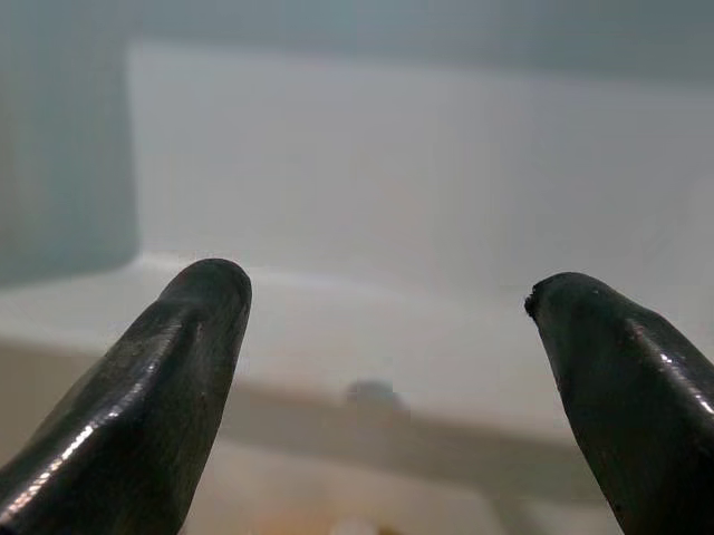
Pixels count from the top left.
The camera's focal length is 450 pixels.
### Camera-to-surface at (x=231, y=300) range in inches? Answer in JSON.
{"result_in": 3.3}

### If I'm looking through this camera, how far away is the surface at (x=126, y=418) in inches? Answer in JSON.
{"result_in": 2.2}

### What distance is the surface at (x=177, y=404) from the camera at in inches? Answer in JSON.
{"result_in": 2.5}

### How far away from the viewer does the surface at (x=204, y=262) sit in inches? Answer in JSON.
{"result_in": 3.5}

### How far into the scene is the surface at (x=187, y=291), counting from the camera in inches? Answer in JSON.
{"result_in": 3.0}

